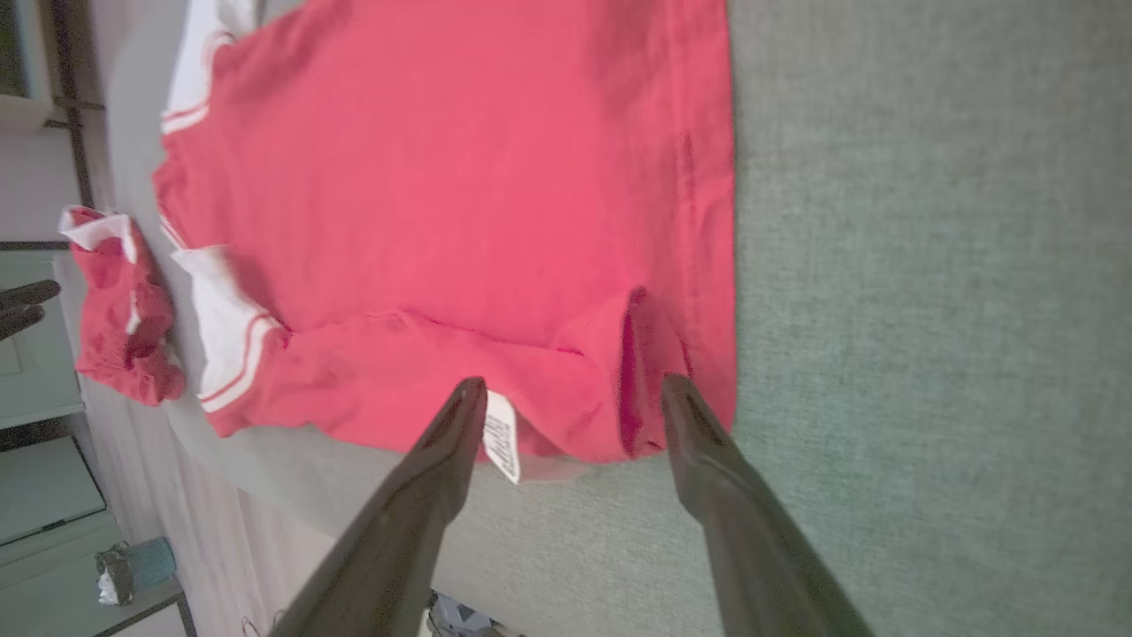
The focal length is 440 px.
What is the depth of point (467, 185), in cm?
18.2
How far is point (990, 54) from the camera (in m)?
0.10
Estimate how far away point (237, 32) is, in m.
0.27
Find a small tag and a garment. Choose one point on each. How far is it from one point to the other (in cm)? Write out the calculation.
Small tag: pixel (500, 427), depth ≈ 15.5 cm
Garment: pixel (127, 310), depth ≈ 38.8 cm
Difference across the image ≈ 38.8 cm
Depth difference = 38.8 − 15.5 = 23.3 cm
Total distance = √(difference across the image² + depth difference²) = √(38.8² + 23.3²) = 45.3 cm
